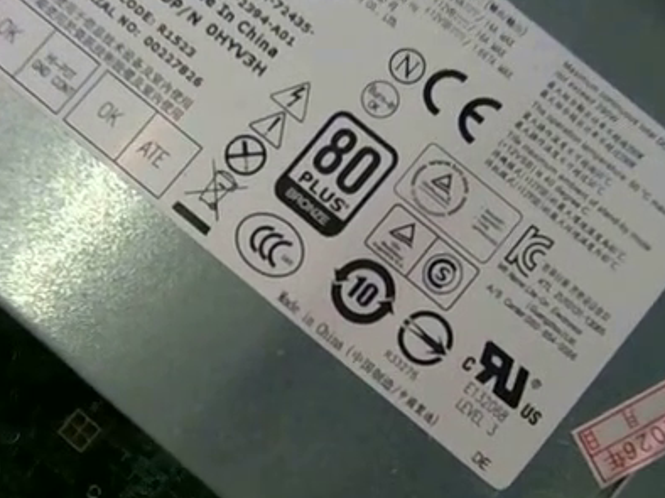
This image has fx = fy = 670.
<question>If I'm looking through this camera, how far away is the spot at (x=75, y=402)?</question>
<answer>20.5 cm.</answer>
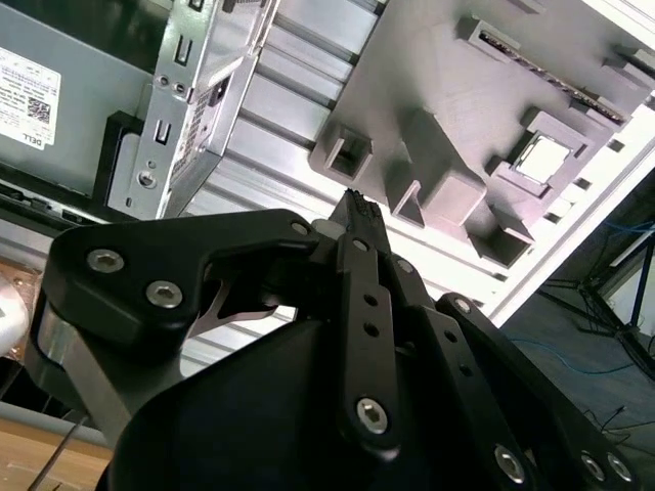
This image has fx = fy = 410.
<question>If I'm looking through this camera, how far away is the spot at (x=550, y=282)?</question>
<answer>132.7 cm.</answer>
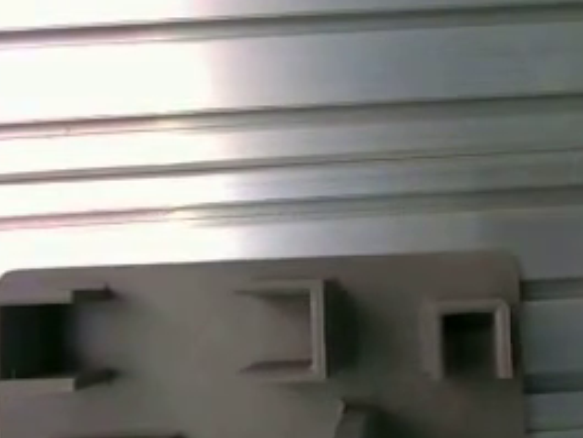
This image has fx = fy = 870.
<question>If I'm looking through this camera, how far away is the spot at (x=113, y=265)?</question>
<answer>38.3 cm.</answer>
